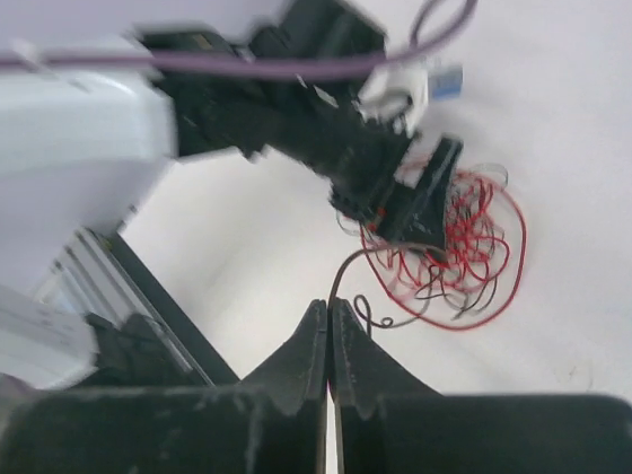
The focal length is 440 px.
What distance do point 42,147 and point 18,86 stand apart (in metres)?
0.033

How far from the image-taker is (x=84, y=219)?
0.738 metres

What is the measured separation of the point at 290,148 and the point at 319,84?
0.049 metres

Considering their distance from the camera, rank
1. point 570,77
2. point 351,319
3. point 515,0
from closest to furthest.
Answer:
1. point 351,319
2. point 570,77
3. point 515,0

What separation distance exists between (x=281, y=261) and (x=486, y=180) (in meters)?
0.259

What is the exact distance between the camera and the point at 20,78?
23.9cm

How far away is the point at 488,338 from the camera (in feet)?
1.364

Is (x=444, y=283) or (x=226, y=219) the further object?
(x=226, y=219)

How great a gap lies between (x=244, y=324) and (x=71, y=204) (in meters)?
0.377

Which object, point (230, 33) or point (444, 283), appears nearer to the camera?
point (444, 283)

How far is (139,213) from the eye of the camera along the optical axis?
70.8 centimetres

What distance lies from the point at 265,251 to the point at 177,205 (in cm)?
18.9

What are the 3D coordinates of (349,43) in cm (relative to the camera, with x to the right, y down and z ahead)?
(2.3, -13.1, 30.2)

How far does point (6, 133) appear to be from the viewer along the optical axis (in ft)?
0.789

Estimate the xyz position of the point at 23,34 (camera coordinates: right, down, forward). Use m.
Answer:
(-0.355, -0.245, 0.556)

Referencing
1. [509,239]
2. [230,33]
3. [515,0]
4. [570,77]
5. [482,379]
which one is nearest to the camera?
[482,379]

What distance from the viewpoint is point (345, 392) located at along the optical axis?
0.073 metres

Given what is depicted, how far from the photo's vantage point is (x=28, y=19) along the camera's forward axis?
1.811 feet

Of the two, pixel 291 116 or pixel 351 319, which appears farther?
pixel 291 116

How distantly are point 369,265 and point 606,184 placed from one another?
0.251m

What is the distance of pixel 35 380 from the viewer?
40.8 centimetres

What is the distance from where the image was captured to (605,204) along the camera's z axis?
0.410 metres

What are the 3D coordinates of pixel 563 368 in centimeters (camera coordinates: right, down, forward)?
(22.2, 11.8, 37.8)
